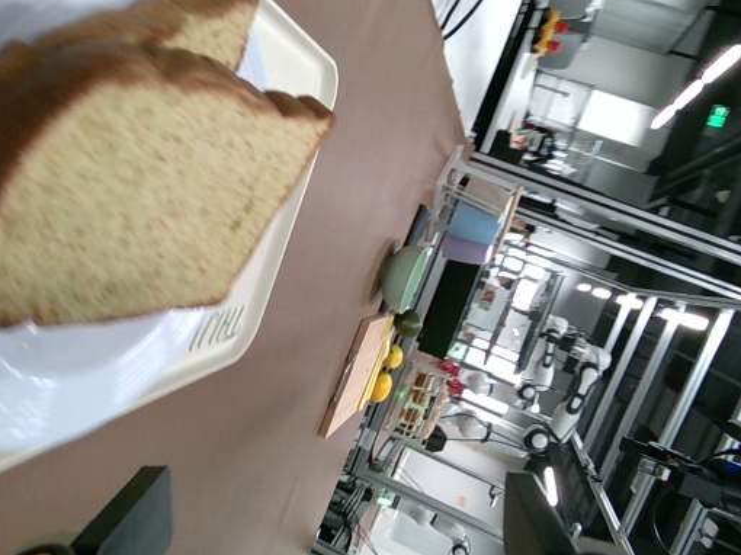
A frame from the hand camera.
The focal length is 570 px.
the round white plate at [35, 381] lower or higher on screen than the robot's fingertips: Higher.
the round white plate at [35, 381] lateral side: Left.
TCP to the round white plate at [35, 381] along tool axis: 9.9 centimetres.
